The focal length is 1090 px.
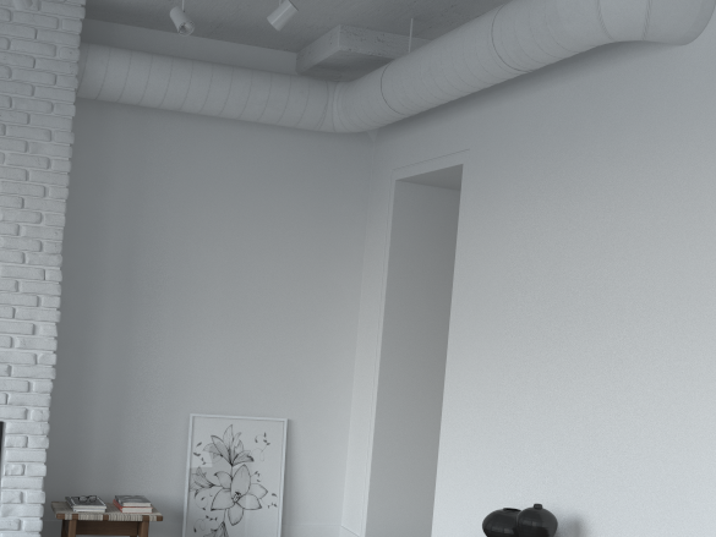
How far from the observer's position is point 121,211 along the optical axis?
21.7ft

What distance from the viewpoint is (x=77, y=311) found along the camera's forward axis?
21.3 feet

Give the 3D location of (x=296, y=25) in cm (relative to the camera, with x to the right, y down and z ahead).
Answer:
(-36, -140, 636)

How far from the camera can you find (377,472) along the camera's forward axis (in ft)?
22.1

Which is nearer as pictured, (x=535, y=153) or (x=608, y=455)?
(x=608, y=455)

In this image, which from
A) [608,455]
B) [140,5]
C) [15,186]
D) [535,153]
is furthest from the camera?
[140,5]

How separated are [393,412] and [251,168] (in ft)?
5.87

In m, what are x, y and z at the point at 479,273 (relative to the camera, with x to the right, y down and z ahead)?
(0.62, 0.03, 5.62)

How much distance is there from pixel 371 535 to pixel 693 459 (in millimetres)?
3180

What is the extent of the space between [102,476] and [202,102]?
2343 millimetres

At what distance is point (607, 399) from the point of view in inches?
175

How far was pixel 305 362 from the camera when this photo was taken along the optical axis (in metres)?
7.01

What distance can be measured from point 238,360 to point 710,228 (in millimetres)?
3588

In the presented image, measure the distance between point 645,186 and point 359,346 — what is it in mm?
3070

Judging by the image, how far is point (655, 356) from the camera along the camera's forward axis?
4.19 meters

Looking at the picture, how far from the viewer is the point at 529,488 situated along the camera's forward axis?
494cm

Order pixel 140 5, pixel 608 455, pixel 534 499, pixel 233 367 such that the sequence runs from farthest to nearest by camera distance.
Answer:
pixel 233 367 > pixel 140 5 > pixel 534 499 > pixel 608 455

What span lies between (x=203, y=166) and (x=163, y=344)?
114 cm

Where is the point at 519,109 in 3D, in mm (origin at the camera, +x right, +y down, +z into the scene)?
(787, -774, 5405)

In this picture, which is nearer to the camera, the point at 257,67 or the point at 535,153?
the point at 535,153

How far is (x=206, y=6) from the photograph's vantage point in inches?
241

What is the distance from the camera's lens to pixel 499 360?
5323 millimetres
